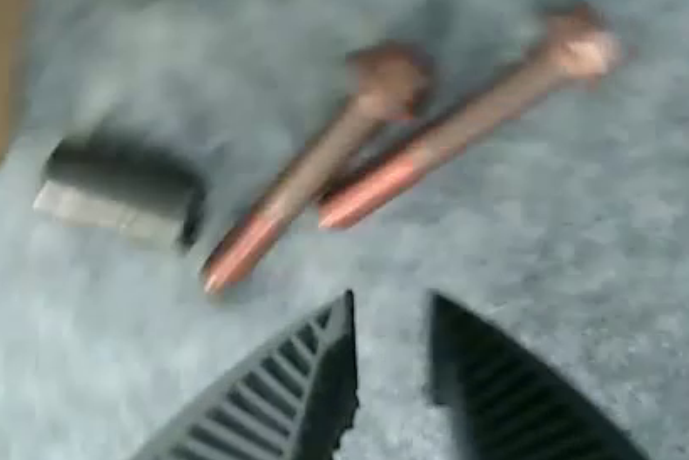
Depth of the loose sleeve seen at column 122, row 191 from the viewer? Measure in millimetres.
Around 166 millimetres.

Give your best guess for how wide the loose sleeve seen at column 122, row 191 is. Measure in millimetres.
Looks like 21 millimetres.

